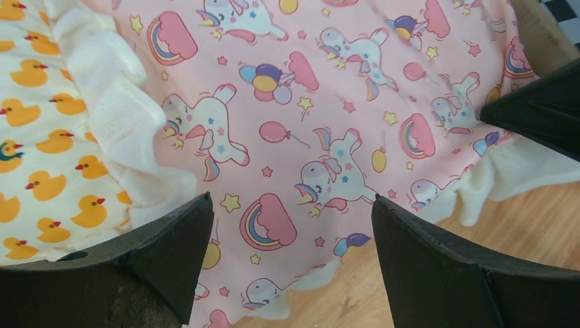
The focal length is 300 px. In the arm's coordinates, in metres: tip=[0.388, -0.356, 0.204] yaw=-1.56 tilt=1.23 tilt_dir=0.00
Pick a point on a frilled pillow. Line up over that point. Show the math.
Frilled pillow: at (41, 137)
Where the gripper would land: (290, 212)
Offset right in the image ~ -0.130 m
Offset up in the image ~ 0.029 m
Image right, in the arm's axes = (cos(yaw), sin(yaw)) = (cos(-1.56), sin(-1.56)) = (0.011, -1.000)
Image up, in the arm's axes = (-sin(yaw), cos(yaw)) = (1.000, 0.011)
Move = offset right * image right + offset up * image up = -0.130 * (0.011, -1.000) + 0.029 * (1.000, 0.011) = (0.028, 0.130) m
New position = tip + move = (0.388, -0.356) + (0.028, 0.130) = (0.416, -0.226) m
Distance to move = sqrt(0.028**2 + 0.130**2) = 0.133 m
Lined up already (within 0.02 m)? 0.133 >= 0.02, so no
